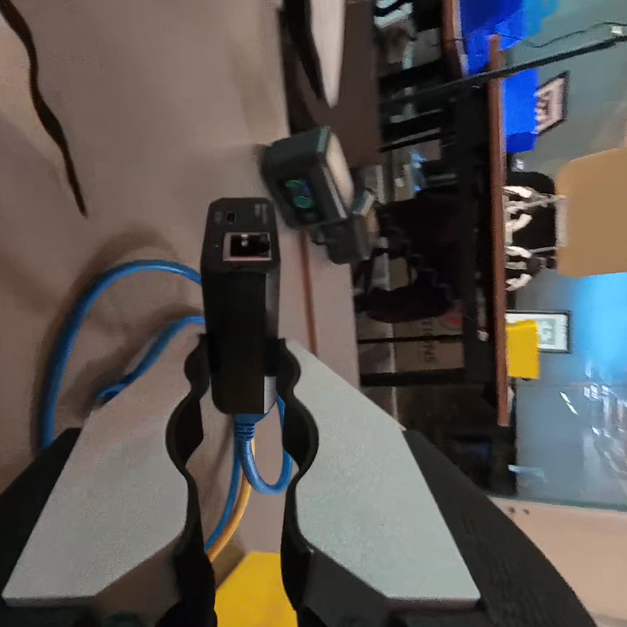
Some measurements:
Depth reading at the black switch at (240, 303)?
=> 119 mm.
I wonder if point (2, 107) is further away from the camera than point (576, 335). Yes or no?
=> No.
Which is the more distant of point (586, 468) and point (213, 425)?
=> Point (586, 468).
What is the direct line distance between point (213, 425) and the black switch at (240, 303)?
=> 219 mm.
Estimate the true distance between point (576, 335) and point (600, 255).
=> 2409 mm.
